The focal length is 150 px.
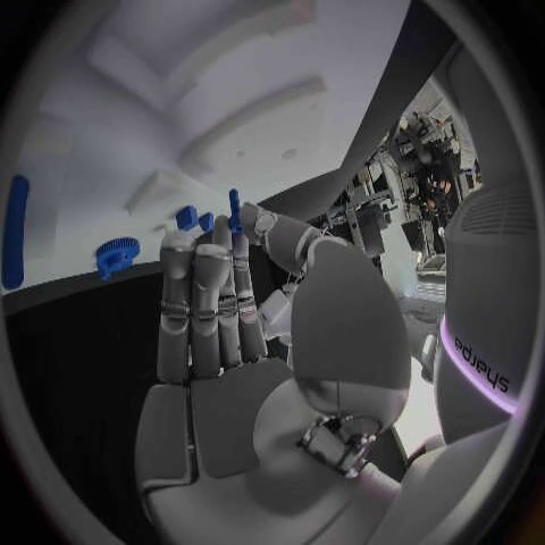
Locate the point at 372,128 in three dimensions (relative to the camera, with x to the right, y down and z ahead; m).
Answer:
(0.124, -0.136, 0.125)

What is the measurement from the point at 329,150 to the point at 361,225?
4.174 ft

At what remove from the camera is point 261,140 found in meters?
0.102

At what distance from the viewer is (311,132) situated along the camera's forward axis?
4.43 inches

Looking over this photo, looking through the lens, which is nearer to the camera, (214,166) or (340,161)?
(214,166)

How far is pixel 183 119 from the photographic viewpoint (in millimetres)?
64

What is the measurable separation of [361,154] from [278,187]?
143 mm

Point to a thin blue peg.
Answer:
[235,210]

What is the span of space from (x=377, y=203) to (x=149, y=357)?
196.8 cm

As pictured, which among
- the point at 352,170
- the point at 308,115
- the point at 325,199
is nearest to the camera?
the point at 308,115

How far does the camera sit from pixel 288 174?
183mm

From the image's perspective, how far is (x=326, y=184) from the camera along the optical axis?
0.928 feet

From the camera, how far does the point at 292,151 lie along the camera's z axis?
0.438 ft

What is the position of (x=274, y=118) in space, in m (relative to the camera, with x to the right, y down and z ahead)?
(0.004, -0.084, 0.085)

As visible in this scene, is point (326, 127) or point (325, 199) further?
point (325, 199)

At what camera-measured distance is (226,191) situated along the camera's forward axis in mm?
160

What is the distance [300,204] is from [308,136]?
10.40 inches

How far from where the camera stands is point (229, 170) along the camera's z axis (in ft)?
0.411
